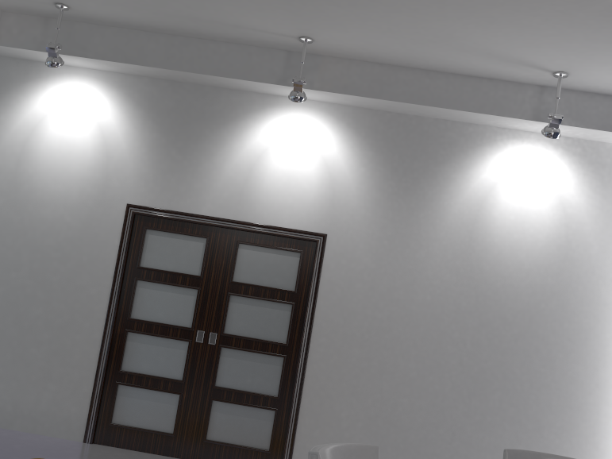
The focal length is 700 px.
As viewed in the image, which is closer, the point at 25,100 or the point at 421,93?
the point at 421,93

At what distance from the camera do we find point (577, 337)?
5.84 meters

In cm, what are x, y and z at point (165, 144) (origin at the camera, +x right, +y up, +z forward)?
(-123, 74, 618)

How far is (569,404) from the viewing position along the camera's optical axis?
5.77 metres

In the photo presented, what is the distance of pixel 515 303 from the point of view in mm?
5889

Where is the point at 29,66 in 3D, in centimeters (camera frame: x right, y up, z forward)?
(-247, 146, 631)

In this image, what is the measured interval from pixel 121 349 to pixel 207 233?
1230 millimetres

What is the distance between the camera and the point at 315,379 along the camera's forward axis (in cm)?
588

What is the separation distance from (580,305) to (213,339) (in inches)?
122

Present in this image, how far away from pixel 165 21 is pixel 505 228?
3284 mm

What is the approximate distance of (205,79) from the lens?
6043mm

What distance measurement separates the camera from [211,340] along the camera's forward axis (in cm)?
598

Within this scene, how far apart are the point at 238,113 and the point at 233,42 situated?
0.60m

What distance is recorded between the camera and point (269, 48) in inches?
234

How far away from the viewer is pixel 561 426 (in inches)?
226

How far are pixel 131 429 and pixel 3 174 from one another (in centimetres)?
250

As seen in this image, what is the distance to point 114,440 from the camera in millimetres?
5904

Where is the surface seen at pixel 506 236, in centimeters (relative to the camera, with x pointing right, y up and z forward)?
(169, -6, 596)

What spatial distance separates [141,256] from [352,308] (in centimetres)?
187
